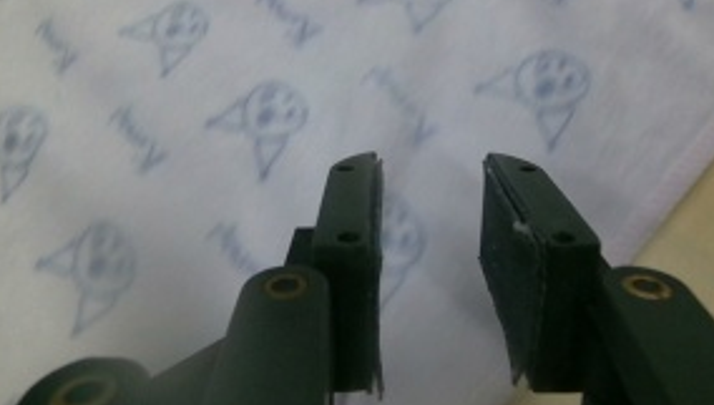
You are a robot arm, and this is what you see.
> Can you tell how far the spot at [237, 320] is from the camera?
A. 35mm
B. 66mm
B. 66mm
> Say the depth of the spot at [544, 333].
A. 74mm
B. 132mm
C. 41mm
A. 74mm
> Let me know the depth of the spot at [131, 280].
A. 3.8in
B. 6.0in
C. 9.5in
B. 6.0in
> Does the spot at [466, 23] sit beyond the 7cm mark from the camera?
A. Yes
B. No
A. Yes
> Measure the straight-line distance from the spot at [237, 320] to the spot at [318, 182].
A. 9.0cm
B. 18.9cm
A. 9.0cm
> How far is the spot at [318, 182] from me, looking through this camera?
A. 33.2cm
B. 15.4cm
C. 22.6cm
B. 15.4cm
